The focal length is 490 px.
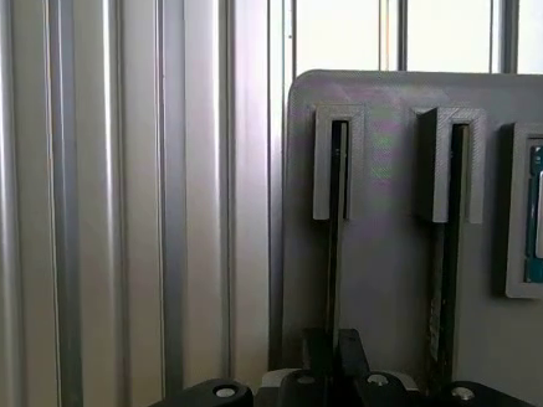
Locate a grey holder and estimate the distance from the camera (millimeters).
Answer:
(392, 210), 169 millimeters

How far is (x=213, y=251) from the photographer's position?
0.592 feet

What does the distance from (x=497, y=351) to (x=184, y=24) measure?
163 mm

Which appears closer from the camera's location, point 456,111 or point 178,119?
point 456,111

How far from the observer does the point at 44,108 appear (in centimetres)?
18.2

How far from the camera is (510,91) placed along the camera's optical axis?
16.4 cm

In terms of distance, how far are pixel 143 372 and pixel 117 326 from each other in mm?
20

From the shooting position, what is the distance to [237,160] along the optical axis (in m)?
0.178

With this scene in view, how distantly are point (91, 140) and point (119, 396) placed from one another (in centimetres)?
9.6

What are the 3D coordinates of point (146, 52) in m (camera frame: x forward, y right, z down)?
(0.179, -0.045, -0.055)

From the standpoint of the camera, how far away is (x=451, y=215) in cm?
15.0

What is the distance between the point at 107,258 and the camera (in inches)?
7.19

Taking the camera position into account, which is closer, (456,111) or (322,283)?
(456,111)

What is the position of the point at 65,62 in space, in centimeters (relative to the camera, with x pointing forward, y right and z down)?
(18.2, -7.6, -5.2)

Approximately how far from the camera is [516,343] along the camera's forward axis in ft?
0.553

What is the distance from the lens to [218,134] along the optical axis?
179 mm

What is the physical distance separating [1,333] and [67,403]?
1.44 inches

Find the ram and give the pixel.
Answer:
(334,259)
